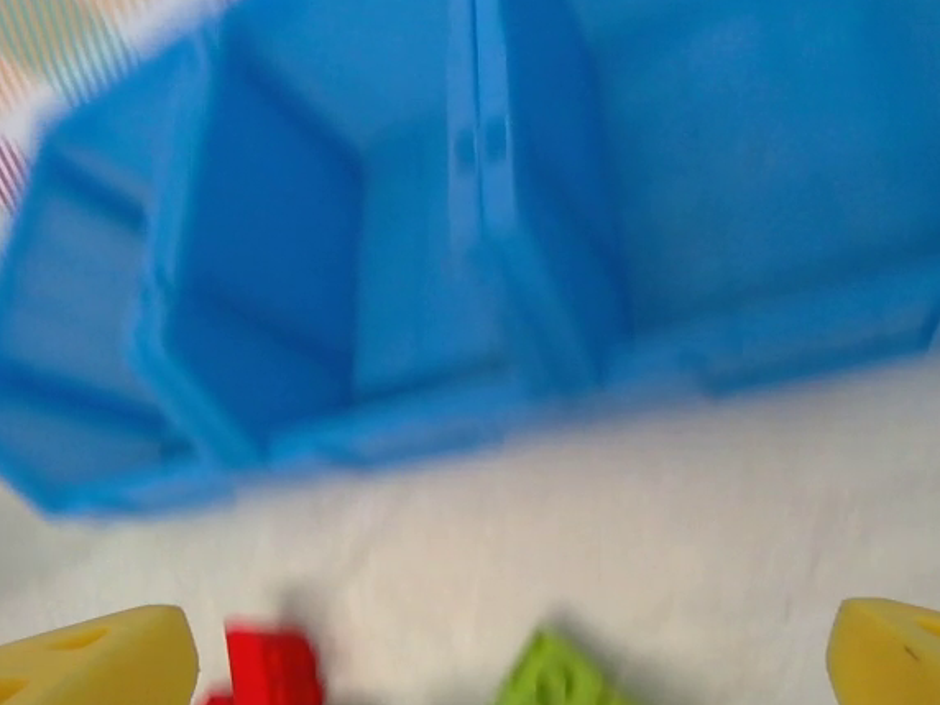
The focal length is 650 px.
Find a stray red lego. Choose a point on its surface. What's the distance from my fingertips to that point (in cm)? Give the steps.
Where the fingertips would meet: at (508, 635), depth ≈ 9.3 cm
Stray red lego: at (278, 686), depth ≈ 27.4 cm
Forward = object depth − fingertip depth = 27.4 − 9.3 = 18.1 cm
Right of the fingertips ≈ -9.6 cm
Down from the fingertips ≈ 9.1 cm
Distance = √(forward² + right² + down²) = √(18.1² + (-9.6)² + 9.1²) = 22.4 cm
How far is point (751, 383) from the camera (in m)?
0.221
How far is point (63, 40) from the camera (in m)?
0.494
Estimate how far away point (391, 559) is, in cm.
29.9
